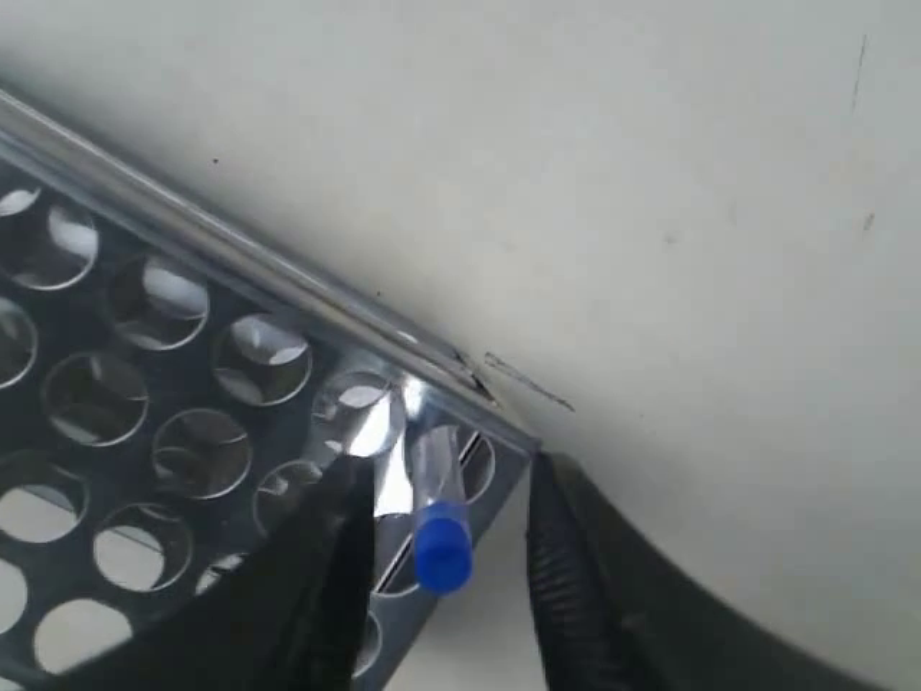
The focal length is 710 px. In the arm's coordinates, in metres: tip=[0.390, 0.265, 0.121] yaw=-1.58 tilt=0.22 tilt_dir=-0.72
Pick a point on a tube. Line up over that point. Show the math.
Tube: pixel (439, 523)
Spot straight below the gripper: (419, 401)
Gap right in the picture ≈ 0.001 m
Gap up in the picture ≈ -0.017 m
Picture right, in the arm's axes = (cos(yaw), sin(yaw)) = (cos(-1.58), sin(-1.58)) = (-0.009, -1.000)
Picture up, in the arm's axes = (-sin(yaw), cos(yaw)) = (1.000, -0.009)
Move = gap right × picture right + gap up × picture up = 0.001 × (-0.009, -1.000) + (-0.017) × (1.000, -0.009) = (-0.017, -0.001) m
Target = tip + move = (0.390, 0.265) + (-0.017, -0.001) = (0.373, 0.264) m
Length of the move = √((-0.017)² + (-0.001)²) = 0.017 m
Lined up to begin with (within 0.02 m)? 0.017 < 0.02, so yes
